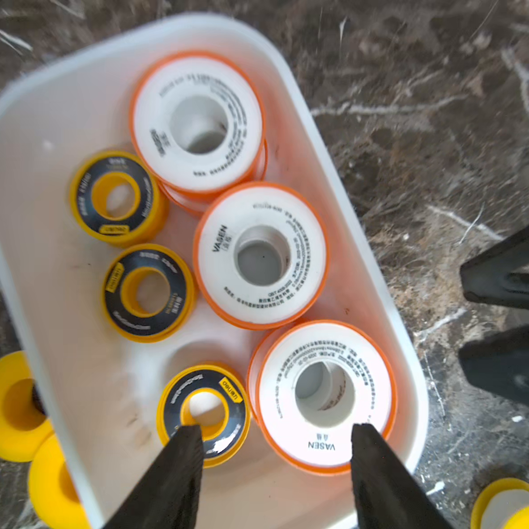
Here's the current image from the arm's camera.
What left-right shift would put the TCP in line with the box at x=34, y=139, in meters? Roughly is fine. Close to 0.13 meters to the left.
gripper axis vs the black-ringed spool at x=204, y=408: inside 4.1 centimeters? No
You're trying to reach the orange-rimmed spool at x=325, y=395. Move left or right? Going by the photo, right.
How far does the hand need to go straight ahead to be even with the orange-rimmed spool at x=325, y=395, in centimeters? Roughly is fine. 7 centimeters forward.
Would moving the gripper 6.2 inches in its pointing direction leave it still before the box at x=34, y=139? No
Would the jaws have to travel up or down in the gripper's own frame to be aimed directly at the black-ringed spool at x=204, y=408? For pointing at the black-ringed spool at x=204, y=408, the required vertical shift in the gripper's frame is down.
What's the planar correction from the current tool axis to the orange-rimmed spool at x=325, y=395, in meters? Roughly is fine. Go 0.03 meters to the right and 0.06 meters down.
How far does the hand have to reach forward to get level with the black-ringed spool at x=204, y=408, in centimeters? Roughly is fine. Around 7 centimeters forward.
